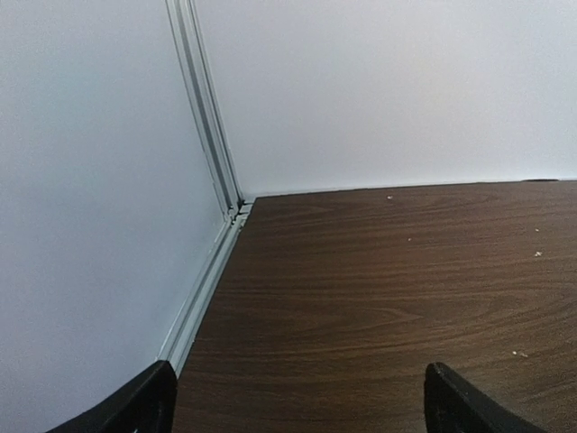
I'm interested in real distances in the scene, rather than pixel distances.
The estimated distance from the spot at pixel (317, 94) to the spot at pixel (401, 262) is 0.26 m.
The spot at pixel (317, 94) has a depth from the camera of 0.40 m.
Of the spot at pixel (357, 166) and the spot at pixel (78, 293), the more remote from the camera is the spot at pixel (357, 166).
